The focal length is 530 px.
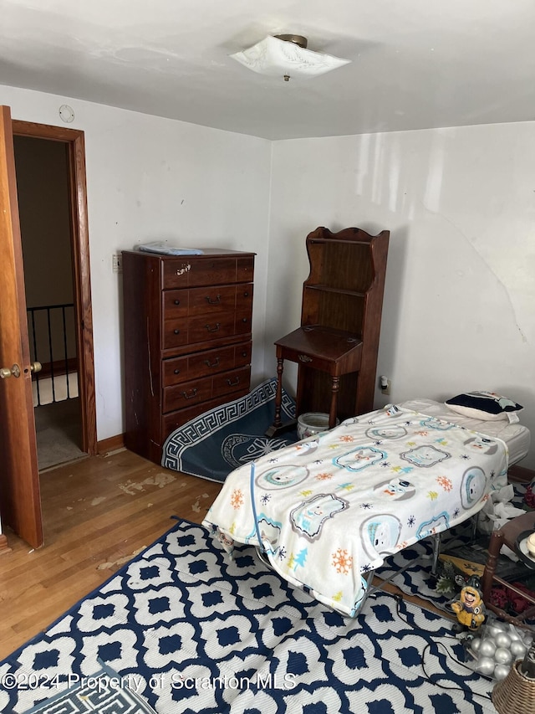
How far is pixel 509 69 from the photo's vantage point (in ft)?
7.04

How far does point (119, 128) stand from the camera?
3.37 metres

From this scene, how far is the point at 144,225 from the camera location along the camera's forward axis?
3.66 meters

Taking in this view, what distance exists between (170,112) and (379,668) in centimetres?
323

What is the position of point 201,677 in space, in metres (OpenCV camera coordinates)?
(-0.24, 1.18, 1.96)

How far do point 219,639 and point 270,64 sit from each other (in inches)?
87.4

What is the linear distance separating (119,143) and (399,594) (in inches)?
120

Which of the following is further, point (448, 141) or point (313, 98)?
point (448, 141)

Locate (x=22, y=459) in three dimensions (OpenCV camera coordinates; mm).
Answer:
(-1179, 496, 2576)

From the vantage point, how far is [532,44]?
1.84m

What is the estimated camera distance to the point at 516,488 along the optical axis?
3.31 meters

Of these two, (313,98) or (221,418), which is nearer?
(313,98)

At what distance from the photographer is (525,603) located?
2.24 meters

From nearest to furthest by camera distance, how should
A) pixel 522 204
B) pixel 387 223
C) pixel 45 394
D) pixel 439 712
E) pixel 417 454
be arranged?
pixel 439 712
pixel 417 454
pixel 522 204
pixel 387 223
pixel 45 394

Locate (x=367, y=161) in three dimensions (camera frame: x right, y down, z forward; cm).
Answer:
(72, -140, 385)

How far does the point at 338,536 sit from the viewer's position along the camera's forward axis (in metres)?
2.05

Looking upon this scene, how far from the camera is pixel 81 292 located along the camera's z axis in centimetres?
340

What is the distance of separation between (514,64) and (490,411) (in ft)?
6.07

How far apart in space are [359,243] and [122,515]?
7.76ft

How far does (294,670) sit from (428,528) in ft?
2.59

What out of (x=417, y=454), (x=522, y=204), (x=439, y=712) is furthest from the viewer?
(x=522, y=204)

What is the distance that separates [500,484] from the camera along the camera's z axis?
284cm

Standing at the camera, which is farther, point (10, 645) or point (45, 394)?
point (45, 394)
